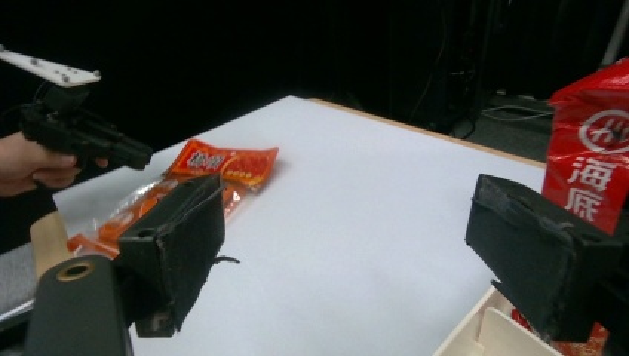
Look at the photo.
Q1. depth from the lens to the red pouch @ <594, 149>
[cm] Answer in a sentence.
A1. From where the picture was taken, the red pouch @ <594, 149> is about 18cm away.

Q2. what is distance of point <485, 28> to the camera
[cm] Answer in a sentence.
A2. Seen from the camera, point <485, 28> lies at a depth of 140cm.

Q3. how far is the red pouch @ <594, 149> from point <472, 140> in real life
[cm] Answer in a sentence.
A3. As the crow flies, point <472, 140> to the red pouch @ <594, 149> is 167cm.

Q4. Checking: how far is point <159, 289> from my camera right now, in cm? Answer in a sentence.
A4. By my estimate, point <159, 289> is 7cm from the camera.

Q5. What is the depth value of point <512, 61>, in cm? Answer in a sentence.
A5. The camera sees point <512, 61> at a depth of 195cm.

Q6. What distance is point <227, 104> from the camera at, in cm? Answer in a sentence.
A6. The distance from the camera to point <227, 104> is 137cm.

